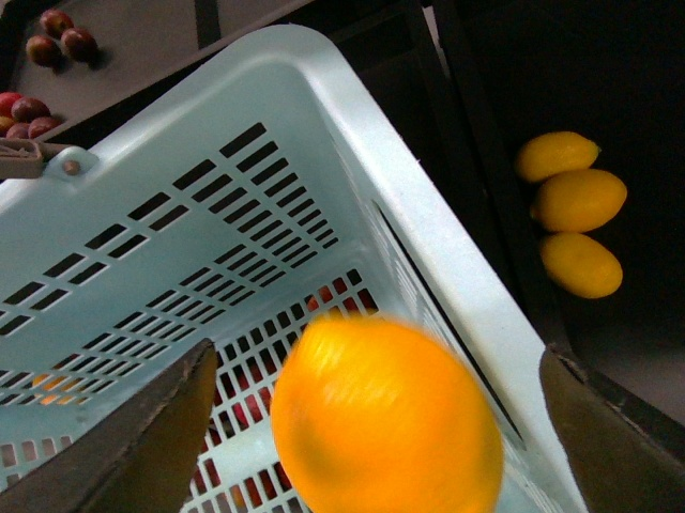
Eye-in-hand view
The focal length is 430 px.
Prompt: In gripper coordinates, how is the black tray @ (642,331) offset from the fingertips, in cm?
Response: Move the gripper 27.7 centimeters right, 18.9 centimeters down and 24.0 centimeters forward.

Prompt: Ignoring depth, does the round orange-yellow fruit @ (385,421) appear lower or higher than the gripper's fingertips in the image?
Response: The round orange-yellow fruit @ (385,421) is lower in the image.

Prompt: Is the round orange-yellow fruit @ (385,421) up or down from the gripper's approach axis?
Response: Move the gripper down.

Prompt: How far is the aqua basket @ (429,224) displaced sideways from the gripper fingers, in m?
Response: 0.020 meters right, roughly.

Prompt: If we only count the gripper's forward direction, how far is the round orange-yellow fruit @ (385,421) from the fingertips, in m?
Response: 0.011 meters or so.

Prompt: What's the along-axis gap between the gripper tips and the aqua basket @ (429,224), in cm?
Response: Roughly 4.9 centimeters ahead of the tips.

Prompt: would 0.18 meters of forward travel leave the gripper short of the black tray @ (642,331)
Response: Yes.

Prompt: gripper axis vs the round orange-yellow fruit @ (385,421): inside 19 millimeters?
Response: No.

